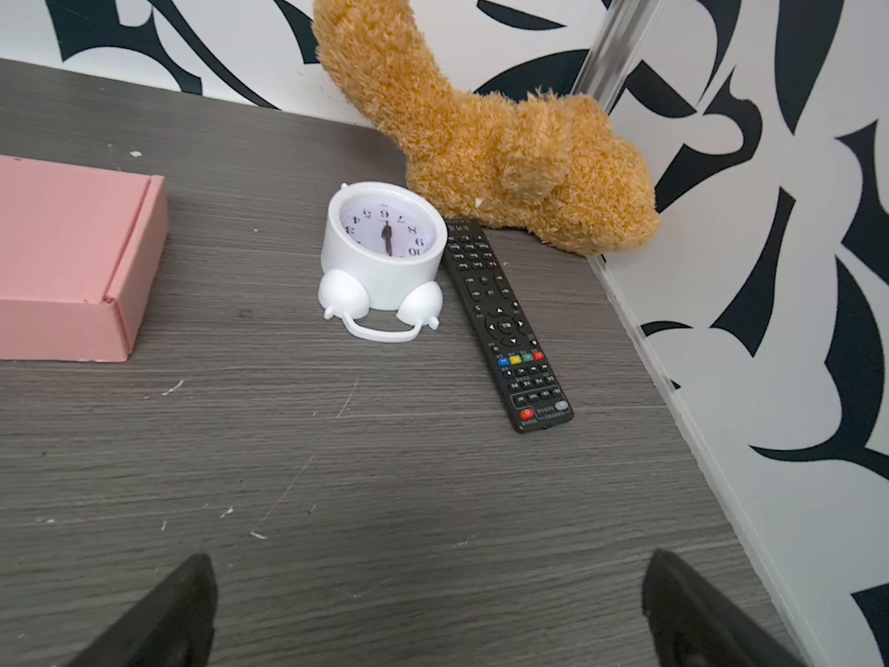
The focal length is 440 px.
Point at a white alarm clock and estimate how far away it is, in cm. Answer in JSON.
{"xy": [386, 230], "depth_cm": 33.2}
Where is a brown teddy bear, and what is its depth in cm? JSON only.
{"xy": [531, 164], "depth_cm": 33.3}
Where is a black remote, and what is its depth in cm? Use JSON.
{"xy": [535, 404], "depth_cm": 29.1}
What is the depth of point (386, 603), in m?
0.206
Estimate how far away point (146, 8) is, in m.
0.413
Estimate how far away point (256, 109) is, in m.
0.468
